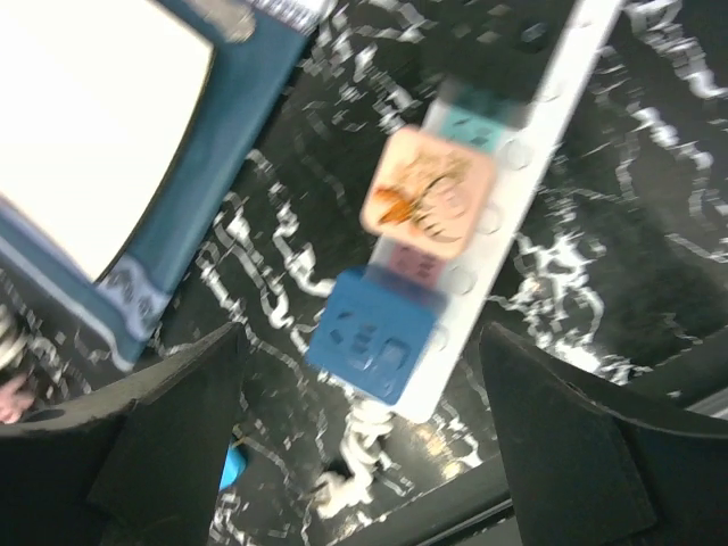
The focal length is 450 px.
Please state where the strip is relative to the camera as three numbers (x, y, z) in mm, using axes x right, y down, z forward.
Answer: [89, -51, 270]
